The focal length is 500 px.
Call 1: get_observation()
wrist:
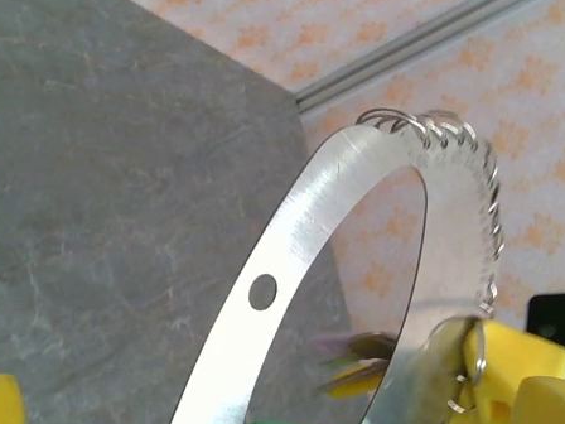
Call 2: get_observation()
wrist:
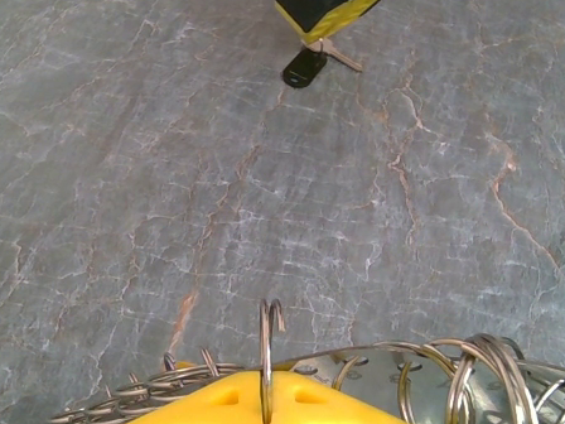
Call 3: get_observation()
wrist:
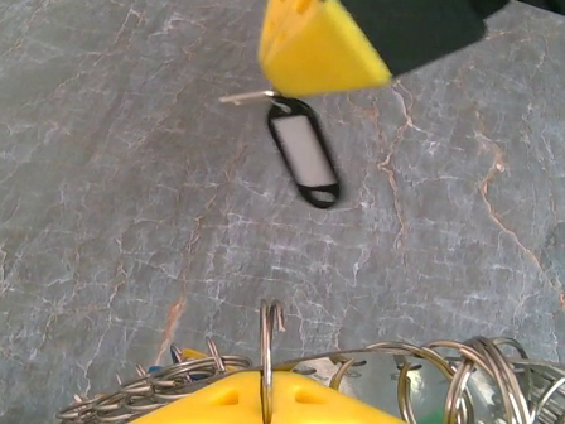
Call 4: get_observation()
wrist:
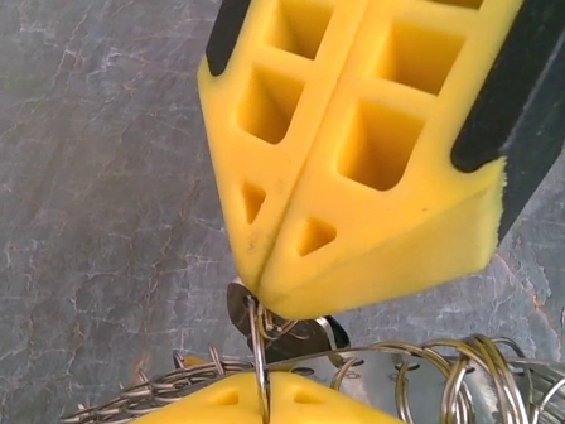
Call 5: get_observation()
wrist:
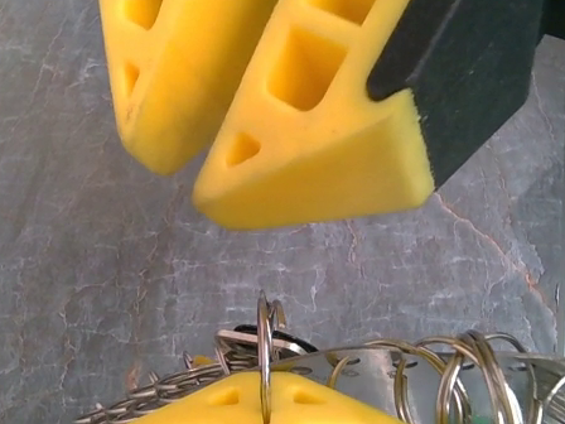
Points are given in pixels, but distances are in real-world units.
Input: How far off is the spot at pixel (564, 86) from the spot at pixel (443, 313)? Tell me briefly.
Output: 8.8 in
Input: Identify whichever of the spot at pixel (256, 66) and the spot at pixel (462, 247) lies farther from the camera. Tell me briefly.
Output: It's the spot at pixel (462, 247).
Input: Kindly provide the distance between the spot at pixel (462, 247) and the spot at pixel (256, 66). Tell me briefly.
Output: That's roughly 9.4 in.
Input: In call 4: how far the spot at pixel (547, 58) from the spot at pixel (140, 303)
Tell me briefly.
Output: 9.0 in
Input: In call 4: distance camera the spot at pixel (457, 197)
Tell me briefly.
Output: 2.4 in from the camera.
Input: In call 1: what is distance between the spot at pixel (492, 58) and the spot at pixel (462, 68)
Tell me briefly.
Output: I'd say 1.7 in.
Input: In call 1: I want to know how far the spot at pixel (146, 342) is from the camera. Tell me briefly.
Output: I'd estimate 16.7 in.
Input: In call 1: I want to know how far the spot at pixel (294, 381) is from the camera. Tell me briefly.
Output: 22.9 in, roughly.
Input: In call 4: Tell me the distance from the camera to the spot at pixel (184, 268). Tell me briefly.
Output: Estimated at 10.4 in.
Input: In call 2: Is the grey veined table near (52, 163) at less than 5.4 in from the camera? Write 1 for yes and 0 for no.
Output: 0
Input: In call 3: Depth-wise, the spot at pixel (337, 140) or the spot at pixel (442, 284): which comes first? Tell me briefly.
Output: The spot at pixel (442, 284) is nearer the lens.
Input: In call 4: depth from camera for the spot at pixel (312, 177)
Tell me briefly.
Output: It's about 2.8 in away.
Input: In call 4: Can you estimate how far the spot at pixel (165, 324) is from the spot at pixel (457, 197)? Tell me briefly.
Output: 8.2 in or so.
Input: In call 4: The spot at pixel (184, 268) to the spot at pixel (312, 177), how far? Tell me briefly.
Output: roughly 8.1 in
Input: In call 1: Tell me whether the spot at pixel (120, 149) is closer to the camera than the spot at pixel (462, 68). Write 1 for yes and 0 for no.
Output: 1
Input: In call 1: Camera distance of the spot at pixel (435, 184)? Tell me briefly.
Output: I'd say 6.3 in.
